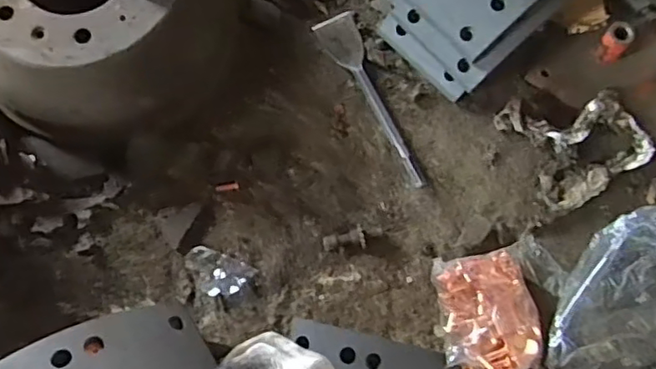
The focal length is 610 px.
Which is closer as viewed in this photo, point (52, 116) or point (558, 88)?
point (52, 116)

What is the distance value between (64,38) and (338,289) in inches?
14.83

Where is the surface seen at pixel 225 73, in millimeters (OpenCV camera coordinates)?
(-118, -129, 701)

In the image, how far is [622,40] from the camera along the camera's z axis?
692mm

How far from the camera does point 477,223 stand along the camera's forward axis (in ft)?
2.223

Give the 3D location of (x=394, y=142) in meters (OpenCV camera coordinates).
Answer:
(0.077, -0.049, 0.706)

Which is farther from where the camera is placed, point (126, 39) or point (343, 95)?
point (343, 95)

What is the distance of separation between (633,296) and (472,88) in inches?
11.42

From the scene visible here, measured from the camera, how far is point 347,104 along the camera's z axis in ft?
2.388

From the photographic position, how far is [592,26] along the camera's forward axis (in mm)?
706

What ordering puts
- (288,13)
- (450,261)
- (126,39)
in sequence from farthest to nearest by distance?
(288,13)
(450,261)
(126,39)

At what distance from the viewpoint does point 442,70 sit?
70.6 centimetres

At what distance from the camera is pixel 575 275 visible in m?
0.666

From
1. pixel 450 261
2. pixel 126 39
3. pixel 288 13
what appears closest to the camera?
pixel 126 39

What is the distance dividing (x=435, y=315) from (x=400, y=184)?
15.2 centimetres

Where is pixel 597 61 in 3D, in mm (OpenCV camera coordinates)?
(319, -146, 719)

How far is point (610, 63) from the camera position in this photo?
2.369ft

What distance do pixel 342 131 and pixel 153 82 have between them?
224 millimetres

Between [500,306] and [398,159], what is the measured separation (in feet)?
0.647

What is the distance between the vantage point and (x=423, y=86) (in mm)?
731

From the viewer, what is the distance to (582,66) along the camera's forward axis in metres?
0.719

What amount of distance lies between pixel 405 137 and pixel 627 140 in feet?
0.832
